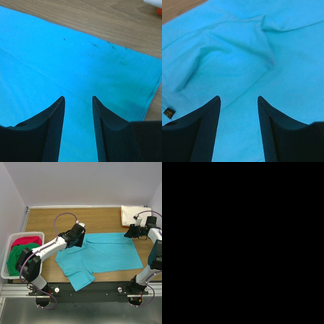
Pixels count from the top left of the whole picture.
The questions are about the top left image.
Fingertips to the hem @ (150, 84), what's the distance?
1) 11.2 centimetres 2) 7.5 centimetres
1)
